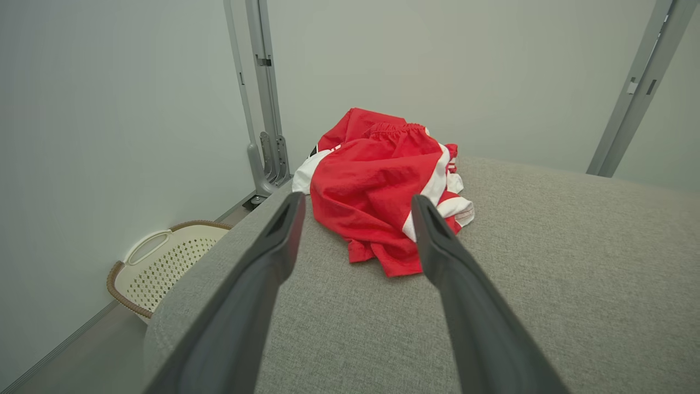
From the camera's point of view, is the garment near (x=377, y=180) or the spot at pixel (x=618, y=184) farther away?
[1] the spot at pixel (x=618, y=184) [2] the garment near (x=377, y=180)
1
What's the z-distance of the spot at pixel (x=346, y=154) from the camera?
[1] 5.6 cm [2] 33.0 cm [3] 10.2 cm [4] 18.3 cm
2
I'd like to know the distance between the garment near (x=377, y=180) and the spot at pixel (x=513, y=41).
[1] 101.4 cm [2] 54.4 cm
2
The spot at pixel (x=180, y=181) is how far from the camera?
[1] 61.0 cm [2] 105.2 cm
1
Give the 3D distance separating the spot at pixel (x=70, y=107) and the spot at pixel (x=180, y=181).
[1] 12.8 cm [2] 24.2 cm
2
I'm wondering how far the spot at pixel (x=618, y=184) is from the spot at pixel (x=489, y=330).
[1] 17.7 cm [2] 29.1 cm [3] 47.9 cm
3
What is the depth value of the spot at pixel (x=489, y=330)?
[1] 12.9 cm [2] 6.0 cm [3] 27.9 cm [4] 60.0 cm
2
Camera distance of the spot at pixel (x=70, y=107)?
[1] 40.5 cm [2] 28.7 cm
1
